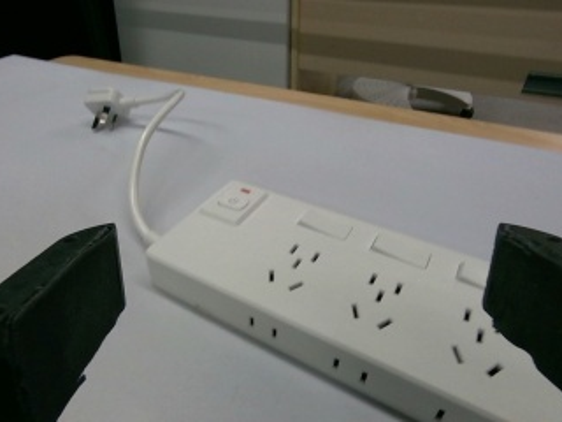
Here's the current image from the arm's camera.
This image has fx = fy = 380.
<question>The strip at [352, 305] is how far from the camera? Use inches. Leave out the unit.</question>
<answer>7.0</answer>
<question>Which is further into the scene, the spot at [392, 280] or the spot at [531, 347]?</question>
<answer>spot at [392, 280]</answer>
<question>Could you estimate how far the spot at [211, 341] is from the camera? Use inches. Leave out the unit.</question>
<answer>7.4</answer>
<question>Tell me how far it is between the spot at [531, 347] and the strip at [352, 305]. Use inches. Leave out the unit.</question>
<answer>4.0</answer>
<question>Please estimate how far the spot at [476, 312] lies from the spot at [522, 333]. Use inches. Leave out the unit.</question>
<answer>4.0</answer>
<question>What's nearer the camera in this picture, the spot at [475, 148] or the spot at [522, 333]?</question>
<answer>spot at [522, 333]</answer>
